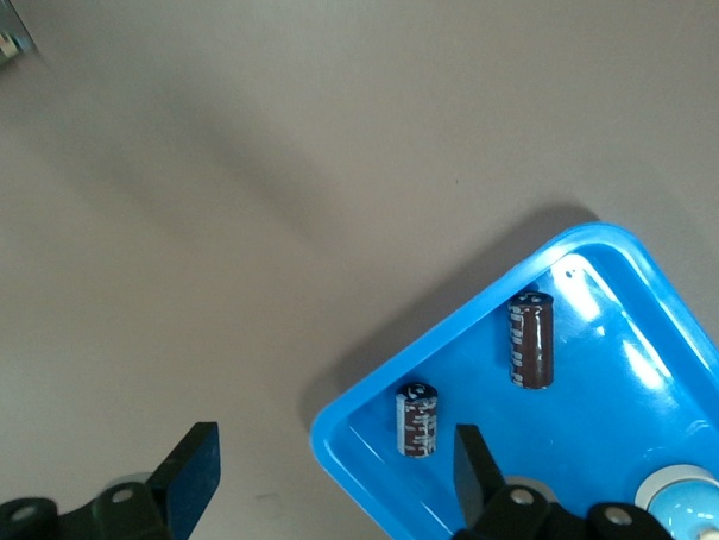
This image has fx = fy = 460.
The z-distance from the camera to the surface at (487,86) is 12 inches.
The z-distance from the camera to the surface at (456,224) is 12 inches.
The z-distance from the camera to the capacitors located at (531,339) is 12 inches.
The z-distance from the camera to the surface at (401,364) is 12 inches.
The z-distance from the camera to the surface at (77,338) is 14 inches.
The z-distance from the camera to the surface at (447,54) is 11 inches.
